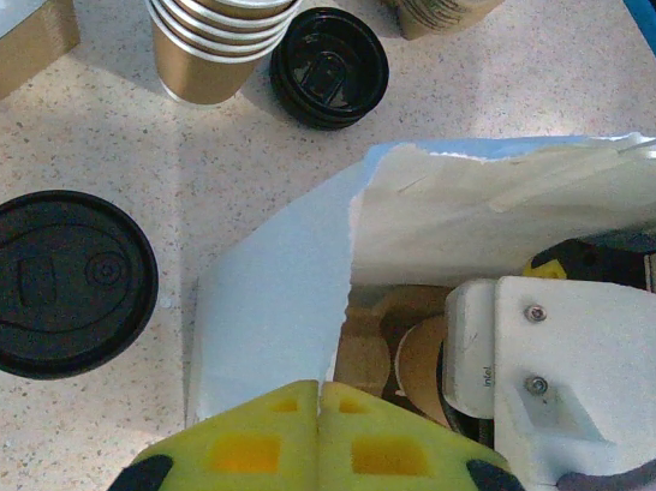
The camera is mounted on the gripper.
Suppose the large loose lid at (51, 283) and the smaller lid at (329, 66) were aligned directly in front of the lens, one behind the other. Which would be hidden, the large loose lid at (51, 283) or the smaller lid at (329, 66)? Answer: the smaller lid
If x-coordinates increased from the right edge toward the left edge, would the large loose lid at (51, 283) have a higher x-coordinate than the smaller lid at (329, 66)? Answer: yes
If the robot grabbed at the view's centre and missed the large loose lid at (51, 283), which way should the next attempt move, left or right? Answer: left
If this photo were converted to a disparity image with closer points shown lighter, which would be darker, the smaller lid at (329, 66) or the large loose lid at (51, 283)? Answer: the smaller lid
